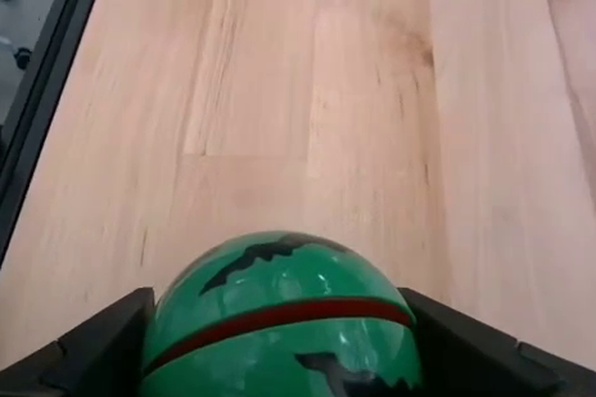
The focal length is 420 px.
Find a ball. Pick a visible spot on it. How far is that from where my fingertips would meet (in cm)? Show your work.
Where the fingertips would meet: pixel (282, 305), depth: about 10.9 cm
Ball: pixel (284, 374), depth: about 6.8 cm
Forward = object depth - fingertip depth = 6.8 - 10.9 = -4.1 cm
Right of the fingertips: about -0.4 cm
Down from the fingertips: about 0.4 cm
Straight-line distance = sqrt(forward^2 + right^2 + down^2) = sqrt((-4.1)^2 + (-0.4)^2 + 0.4^2) = 4.1 cm
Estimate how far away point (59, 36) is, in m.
0.188
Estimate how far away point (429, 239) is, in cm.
13.1
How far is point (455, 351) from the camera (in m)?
0.080
